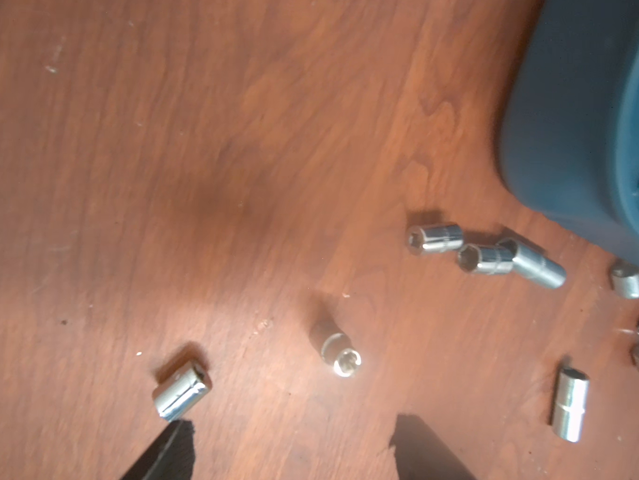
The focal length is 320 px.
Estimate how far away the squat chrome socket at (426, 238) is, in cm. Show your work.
Physical size: about 2.9 cm
Edges: (406, 240), (463, 237)
Size in pixels = sqrt((463 - 406)^2 + (240 - 237)^2) = 57 px
Distance = focal length * physical size / size in pixels = 320 * 2.9 / 57 = 16.3 cm
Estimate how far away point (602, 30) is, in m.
0.13
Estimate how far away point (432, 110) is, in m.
0.17
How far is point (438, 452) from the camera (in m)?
0.07
